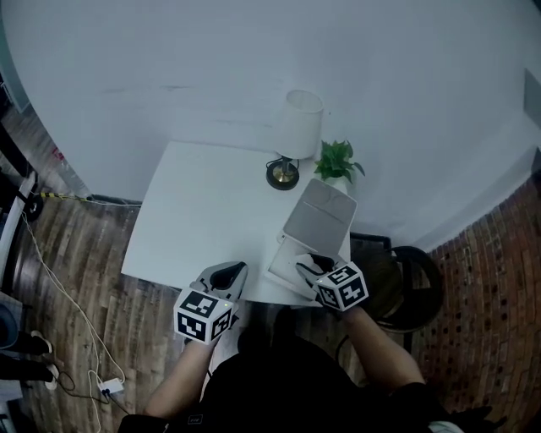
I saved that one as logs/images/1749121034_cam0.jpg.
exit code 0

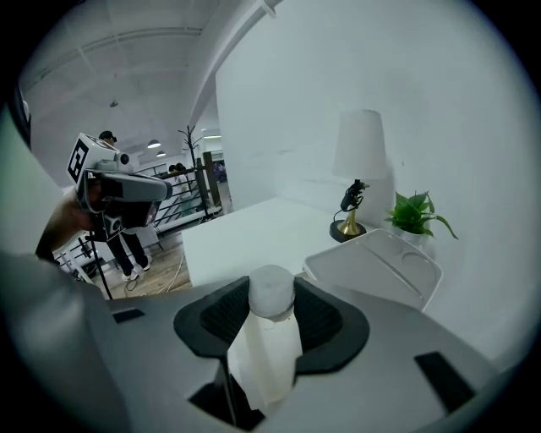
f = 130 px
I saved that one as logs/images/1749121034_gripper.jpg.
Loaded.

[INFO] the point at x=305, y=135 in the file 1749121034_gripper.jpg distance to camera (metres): 0.549
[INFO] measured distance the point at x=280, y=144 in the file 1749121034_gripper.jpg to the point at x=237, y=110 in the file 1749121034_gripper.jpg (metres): 0.640
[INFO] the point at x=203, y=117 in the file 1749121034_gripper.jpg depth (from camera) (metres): 2.670
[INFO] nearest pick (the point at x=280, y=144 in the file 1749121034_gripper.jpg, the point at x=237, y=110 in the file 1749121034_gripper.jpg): point at x=280, y=144 in the file 1749121034_gripper.jpg
